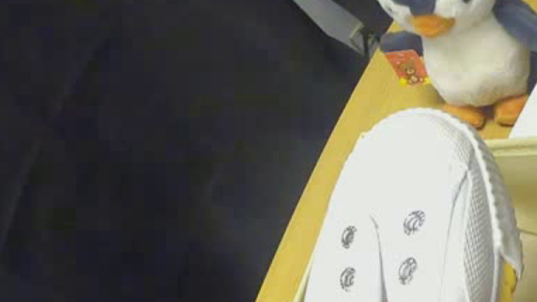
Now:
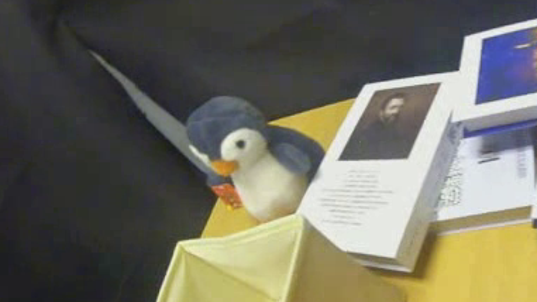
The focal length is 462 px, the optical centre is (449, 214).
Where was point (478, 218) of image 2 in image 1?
out of view
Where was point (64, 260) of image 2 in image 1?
[156, 140]
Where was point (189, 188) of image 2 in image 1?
[317, 59]
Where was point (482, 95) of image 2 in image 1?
out of view
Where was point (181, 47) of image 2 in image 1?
out of view
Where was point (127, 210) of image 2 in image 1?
[241, 82]
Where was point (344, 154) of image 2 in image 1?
out of view
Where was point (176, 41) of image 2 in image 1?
out of view
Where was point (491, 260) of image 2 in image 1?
out of view
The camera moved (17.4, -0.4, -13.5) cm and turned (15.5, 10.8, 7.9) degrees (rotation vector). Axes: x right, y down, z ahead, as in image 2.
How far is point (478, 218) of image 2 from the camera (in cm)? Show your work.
Match in image 1: out of view, so can't triangulate
Depth by eye ≈ 48.0 cm
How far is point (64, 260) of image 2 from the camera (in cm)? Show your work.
Match in image 1: (156, 140)
Lens distortion: too large to triangulate
Depth by eye ≈ 75.7 cm
